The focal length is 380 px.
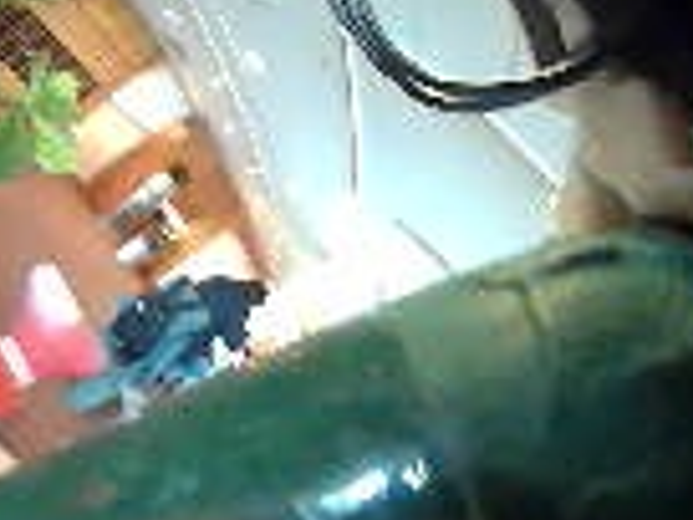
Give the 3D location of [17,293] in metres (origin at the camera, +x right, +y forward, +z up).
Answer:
(-2.322, 2.199, -0.027)

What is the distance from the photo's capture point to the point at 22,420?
137.9 centimetres

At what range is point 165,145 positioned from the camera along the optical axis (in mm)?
6714

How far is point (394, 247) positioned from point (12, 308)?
11.996ft

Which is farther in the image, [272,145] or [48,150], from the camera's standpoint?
[272,145]

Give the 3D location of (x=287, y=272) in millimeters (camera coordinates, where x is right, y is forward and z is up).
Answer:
(-945, 6676, -203)

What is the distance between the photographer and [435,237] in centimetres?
390.4

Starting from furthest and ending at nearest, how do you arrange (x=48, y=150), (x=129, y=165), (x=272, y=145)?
(x=129, y=165), (x=272, y=145), (x=48, y=150)

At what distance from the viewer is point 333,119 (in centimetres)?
407.4

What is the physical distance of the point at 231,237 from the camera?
701.7 cm

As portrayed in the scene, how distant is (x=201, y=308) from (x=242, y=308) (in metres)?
0.281

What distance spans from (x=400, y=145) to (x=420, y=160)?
21.2 cm

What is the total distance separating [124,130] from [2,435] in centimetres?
634.9

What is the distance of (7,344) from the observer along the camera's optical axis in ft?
3.690

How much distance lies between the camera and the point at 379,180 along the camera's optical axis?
4090 millimetres

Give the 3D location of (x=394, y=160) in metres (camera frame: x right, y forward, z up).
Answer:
(0.462, 3.775, 0.874)

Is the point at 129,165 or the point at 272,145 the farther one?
the point at 129,165

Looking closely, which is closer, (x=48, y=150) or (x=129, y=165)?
(x=48, y=150)

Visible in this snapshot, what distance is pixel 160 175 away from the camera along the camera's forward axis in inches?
262.60

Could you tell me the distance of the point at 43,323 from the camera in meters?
1.162

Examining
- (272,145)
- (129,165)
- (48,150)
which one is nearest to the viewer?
(48,150)

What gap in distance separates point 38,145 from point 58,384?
1616mm

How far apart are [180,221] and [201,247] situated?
0.625 metres
